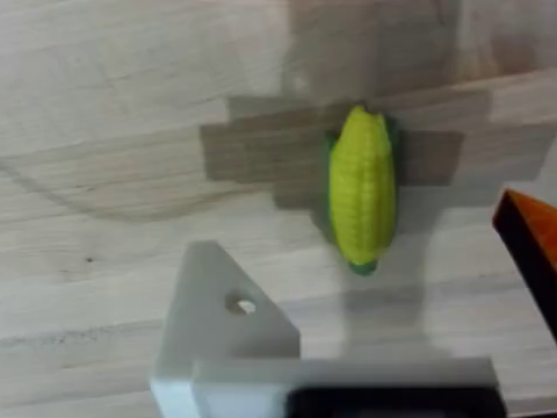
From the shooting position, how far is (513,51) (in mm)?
188

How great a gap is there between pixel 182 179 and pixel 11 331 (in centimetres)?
15.5

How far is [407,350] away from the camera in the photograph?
0.277 m

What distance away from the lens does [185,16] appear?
0.182m

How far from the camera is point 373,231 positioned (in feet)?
0.620

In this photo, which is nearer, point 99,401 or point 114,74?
point 114,74

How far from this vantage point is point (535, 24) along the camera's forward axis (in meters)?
0.183

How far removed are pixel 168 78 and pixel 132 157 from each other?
0.044m

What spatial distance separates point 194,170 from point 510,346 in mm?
236

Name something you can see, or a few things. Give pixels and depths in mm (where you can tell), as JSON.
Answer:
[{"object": "bare white holder", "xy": [223, 331]}, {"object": "yellow-green vegetable", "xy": [361, 185], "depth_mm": 178}]

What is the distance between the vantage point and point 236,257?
0.789ft

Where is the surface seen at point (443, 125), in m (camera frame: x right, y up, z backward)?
(0.081, 0.041, -0.204)

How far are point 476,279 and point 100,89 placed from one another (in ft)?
0.748

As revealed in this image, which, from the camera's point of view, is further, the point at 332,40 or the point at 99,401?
the point at 99,401

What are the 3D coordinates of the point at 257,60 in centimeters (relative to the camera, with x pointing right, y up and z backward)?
(-0.9, 6.6, -19.0)

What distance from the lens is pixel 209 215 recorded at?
0.227 m

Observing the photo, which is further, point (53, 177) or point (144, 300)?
point (144, 300)

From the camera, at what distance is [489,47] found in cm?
18.7
